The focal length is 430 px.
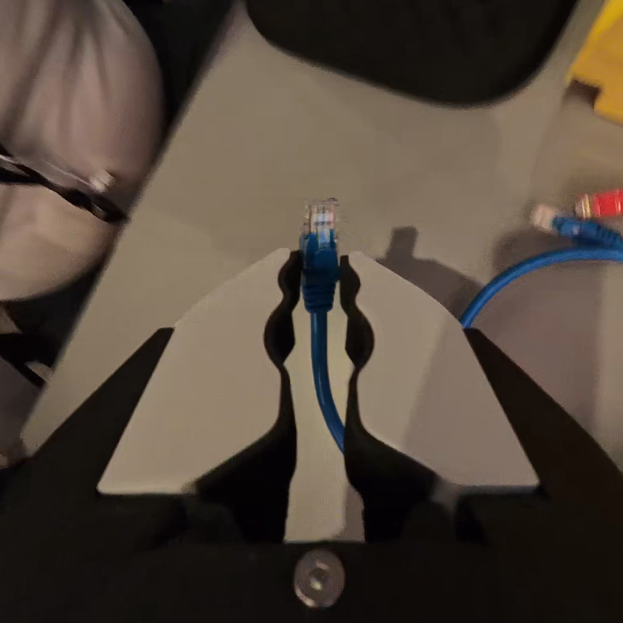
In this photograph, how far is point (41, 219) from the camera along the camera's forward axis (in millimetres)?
353

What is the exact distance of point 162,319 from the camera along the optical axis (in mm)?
271

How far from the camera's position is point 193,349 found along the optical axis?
0.09 metres

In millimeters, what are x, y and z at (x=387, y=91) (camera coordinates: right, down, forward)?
(44, -127, 235)

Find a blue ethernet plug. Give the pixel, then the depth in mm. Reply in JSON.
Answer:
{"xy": [318, 238], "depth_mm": 131}

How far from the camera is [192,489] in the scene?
0.07 m

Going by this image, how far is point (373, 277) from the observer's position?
0.11m

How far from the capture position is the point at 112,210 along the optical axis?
37.8cm

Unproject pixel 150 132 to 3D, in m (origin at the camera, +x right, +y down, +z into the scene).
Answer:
(-0.151, -0.171, 0.398)

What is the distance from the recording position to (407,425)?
7.4cm

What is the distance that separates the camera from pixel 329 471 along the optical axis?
9.42 inches

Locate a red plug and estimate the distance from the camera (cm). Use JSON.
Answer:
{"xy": [622, 202], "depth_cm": 19.4}
